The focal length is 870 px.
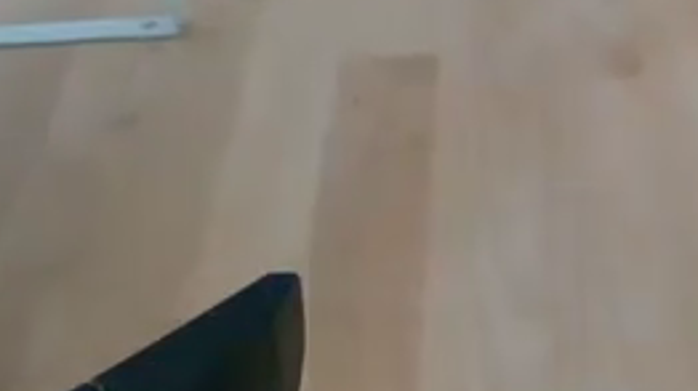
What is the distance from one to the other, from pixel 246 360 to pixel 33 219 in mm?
331

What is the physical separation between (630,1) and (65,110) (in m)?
0.279

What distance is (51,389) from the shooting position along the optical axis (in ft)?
1.107

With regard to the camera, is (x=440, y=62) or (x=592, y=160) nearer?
(x=592, y=160)

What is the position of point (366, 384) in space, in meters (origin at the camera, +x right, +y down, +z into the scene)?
(0.007, 0.066, 0.310)

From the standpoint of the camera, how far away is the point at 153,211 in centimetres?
38.2

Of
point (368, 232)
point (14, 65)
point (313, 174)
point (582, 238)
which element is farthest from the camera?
point (14, 65)

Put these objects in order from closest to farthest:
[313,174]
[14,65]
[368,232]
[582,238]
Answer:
[582,238], [368,232], [313,174], [14,65]

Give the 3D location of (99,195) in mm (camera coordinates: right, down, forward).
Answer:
(-108, -1, 394)

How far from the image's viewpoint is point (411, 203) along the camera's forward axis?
35.4 cm

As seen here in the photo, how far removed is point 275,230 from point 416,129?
7.6 cm

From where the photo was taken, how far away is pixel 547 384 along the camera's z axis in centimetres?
29.5

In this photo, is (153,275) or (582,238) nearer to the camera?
(582,238)

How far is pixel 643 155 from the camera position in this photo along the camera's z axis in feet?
1.130

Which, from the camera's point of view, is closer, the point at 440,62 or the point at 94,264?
the point at 94,264

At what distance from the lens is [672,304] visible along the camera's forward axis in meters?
0.302

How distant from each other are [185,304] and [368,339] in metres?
0.077

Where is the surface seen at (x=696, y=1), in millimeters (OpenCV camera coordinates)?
(166, -93, 392)

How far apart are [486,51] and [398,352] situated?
157 mm

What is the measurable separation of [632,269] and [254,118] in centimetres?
18.5

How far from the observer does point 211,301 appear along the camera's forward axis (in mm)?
346

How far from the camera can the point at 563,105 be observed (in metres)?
0.370

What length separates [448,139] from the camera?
0.371 m
